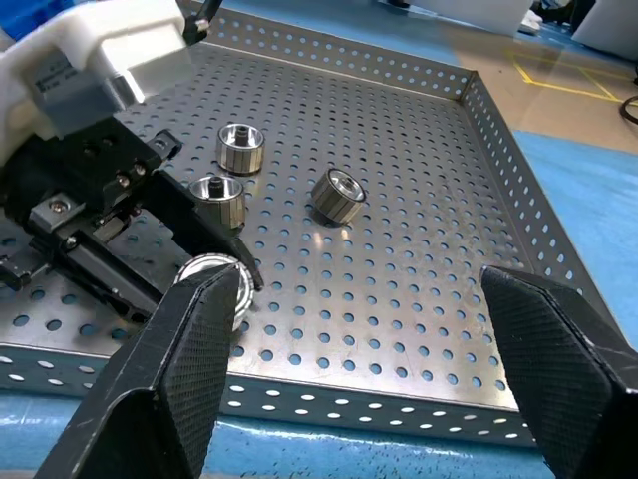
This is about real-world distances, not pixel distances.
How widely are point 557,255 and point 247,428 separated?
0.254 meters

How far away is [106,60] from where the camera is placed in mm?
100

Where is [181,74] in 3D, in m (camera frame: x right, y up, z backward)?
(-0.043, 0.053, -0.123)

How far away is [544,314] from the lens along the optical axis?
0.074 m

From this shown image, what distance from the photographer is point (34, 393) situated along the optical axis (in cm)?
16.9

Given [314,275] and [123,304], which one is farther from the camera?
[314,275]

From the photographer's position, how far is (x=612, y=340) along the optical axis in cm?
6.5

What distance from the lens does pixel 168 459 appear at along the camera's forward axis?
2.50 inches

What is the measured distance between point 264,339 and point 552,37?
919mm

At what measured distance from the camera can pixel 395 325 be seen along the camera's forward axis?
0.238 m

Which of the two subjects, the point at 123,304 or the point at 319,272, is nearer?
the point at 123,304

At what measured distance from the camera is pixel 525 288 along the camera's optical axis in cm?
8.2

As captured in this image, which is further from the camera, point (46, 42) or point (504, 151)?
point (504, 151)

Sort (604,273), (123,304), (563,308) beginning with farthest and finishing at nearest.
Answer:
(604,273), (123,304), (563,308)

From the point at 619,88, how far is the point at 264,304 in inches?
29.98

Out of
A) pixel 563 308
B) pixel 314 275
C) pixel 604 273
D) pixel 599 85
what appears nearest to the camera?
pixel 563 308

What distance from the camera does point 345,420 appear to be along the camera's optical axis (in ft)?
0.589

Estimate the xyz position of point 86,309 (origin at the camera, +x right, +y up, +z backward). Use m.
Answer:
(-0.117, -0.035, -0.197)

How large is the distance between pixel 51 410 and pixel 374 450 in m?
0.146

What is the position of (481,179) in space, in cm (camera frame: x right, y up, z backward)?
(16.0, 5.9, -37.4)

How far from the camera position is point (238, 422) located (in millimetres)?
177

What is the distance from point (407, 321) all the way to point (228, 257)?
115 mm

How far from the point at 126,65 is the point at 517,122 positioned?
490 mm
